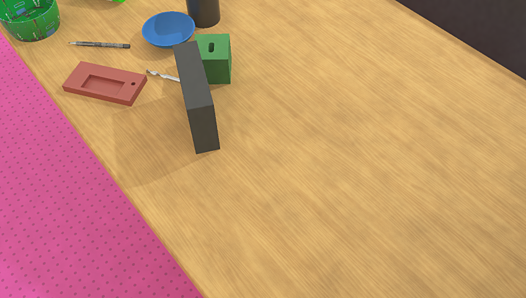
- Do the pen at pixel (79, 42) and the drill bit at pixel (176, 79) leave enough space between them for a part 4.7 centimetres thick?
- Yes
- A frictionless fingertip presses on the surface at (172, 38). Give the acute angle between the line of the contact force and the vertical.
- 0°
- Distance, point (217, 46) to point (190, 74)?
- 12.7 centimetres
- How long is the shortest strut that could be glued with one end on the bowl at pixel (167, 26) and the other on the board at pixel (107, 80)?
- 6.4 centimetres
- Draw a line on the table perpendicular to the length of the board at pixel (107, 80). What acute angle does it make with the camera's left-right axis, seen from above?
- 71°
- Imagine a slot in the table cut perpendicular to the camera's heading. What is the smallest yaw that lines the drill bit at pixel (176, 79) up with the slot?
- 23°
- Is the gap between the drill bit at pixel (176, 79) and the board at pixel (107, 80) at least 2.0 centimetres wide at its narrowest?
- No
